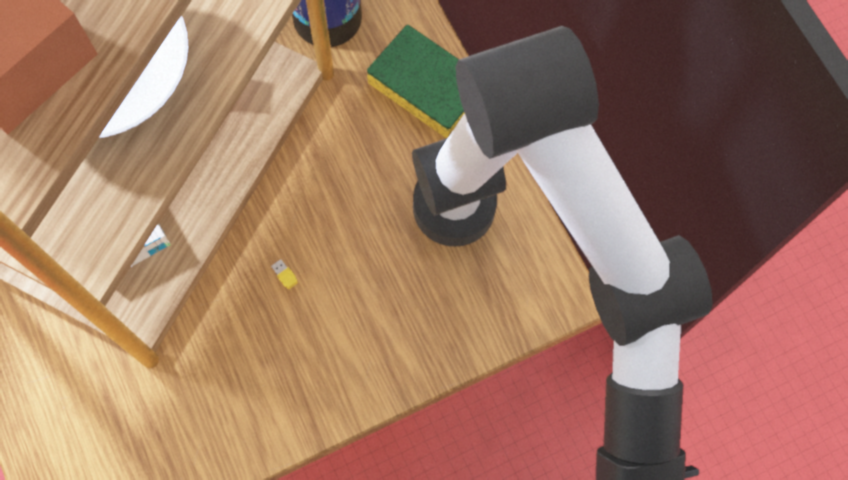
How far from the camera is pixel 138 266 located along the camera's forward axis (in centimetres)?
101.4

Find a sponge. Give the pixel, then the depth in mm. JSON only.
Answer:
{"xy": [419, 79], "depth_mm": 1071}

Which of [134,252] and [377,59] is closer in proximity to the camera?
[134,252]

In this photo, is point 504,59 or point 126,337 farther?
point 126,337

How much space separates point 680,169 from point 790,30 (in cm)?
34.2

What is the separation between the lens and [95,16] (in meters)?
0.705

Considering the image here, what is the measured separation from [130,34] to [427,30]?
477mm

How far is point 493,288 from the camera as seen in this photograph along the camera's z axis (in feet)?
3.382

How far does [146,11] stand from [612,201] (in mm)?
344

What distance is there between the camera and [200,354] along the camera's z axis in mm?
1005

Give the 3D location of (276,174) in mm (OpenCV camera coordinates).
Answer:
(-153, -68, 1066)

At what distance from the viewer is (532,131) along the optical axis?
628 millimetres

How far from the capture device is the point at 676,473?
31.36 inches

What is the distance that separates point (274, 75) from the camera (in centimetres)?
108.3

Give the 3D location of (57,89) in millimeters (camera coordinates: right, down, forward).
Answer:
(-245, -101, 686)

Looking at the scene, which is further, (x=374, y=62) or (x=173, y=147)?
(x=374, y=62)

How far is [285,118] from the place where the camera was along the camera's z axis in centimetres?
106.7

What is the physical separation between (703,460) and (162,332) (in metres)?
1.006
